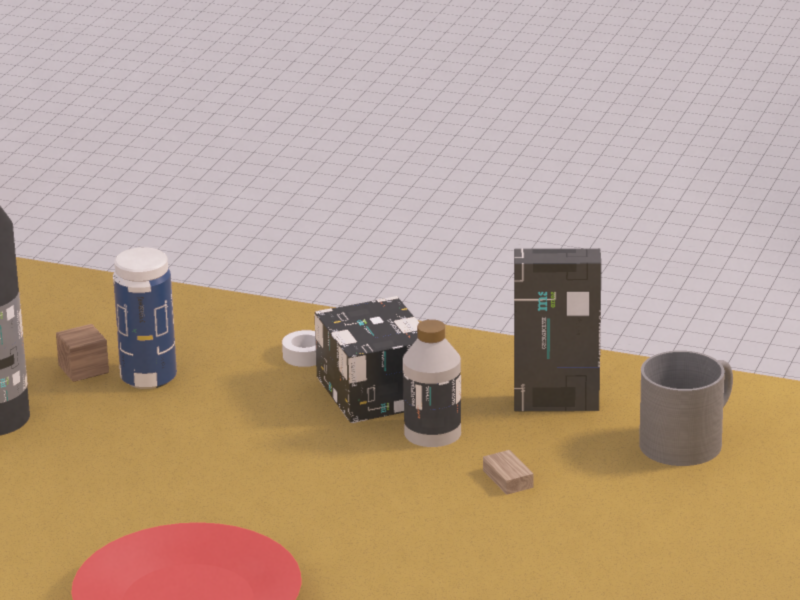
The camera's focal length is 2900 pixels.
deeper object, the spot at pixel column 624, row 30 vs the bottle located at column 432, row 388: The spot at pixel column 624, row 30.
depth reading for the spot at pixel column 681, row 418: 306 cm.
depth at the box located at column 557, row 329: 314 cm.
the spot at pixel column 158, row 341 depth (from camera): 323 cm.
